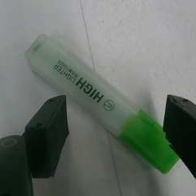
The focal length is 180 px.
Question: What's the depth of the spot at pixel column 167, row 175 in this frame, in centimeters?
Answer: 13 centimeters

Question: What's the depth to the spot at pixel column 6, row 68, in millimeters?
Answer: 133 millimeters

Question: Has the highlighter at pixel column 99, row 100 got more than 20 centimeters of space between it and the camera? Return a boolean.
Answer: False

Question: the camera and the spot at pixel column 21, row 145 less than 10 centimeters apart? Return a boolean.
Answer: True

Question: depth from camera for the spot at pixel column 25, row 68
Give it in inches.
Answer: 5 inches

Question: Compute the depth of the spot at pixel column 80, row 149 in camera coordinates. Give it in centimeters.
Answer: 13 centimeters

